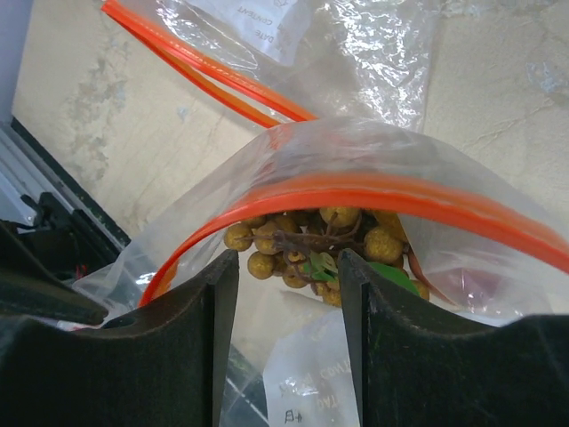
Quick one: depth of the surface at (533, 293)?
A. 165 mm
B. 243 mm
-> B.
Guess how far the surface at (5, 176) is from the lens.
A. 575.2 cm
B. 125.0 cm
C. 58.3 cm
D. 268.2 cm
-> C.
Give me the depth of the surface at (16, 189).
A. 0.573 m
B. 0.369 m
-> A.
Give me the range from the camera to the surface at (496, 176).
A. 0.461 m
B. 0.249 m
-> B.
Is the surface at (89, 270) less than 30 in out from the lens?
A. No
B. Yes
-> B.
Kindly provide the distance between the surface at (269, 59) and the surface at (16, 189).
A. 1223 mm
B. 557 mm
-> B.
